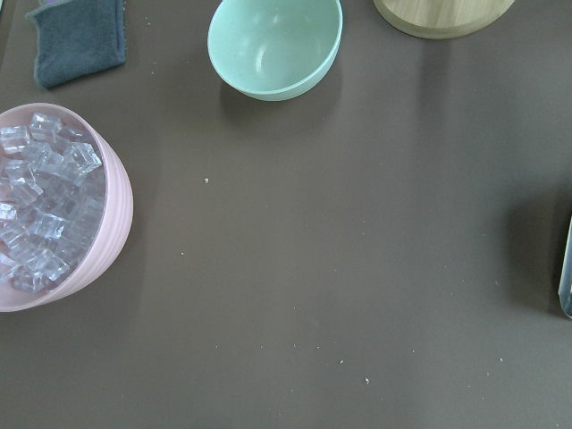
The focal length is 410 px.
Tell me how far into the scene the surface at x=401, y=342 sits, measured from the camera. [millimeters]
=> 369
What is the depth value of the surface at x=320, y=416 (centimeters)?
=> 37.3
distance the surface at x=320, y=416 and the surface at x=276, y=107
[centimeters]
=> 30.9
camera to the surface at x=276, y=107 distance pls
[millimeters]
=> 445
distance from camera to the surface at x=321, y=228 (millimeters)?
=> 407
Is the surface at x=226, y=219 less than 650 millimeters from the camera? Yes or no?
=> yes
